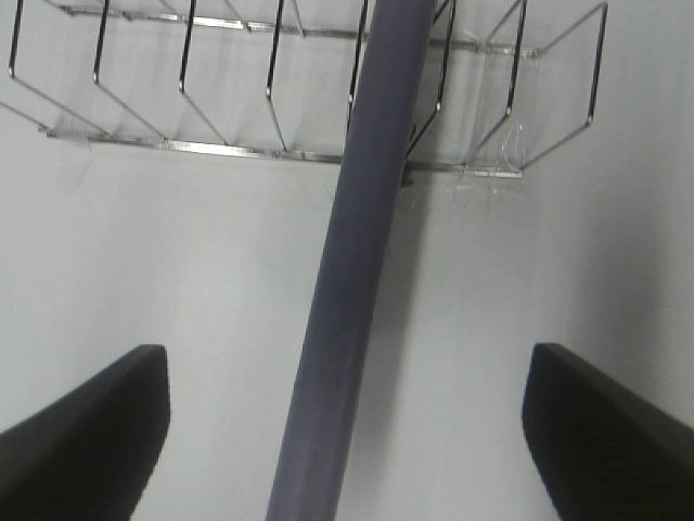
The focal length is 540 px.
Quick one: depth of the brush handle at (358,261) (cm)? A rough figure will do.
24cm
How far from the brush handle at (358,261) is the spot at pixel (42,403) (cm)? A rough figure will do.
24cm
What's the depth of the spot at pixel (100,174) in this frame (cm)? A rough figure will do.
34cm
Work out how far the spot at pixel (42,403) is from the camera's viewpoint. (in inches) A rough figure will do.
13in
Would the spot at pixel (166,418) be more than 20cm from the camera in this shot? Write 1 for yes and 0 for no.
0
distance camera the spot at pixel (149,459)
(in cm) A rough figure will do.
11cm
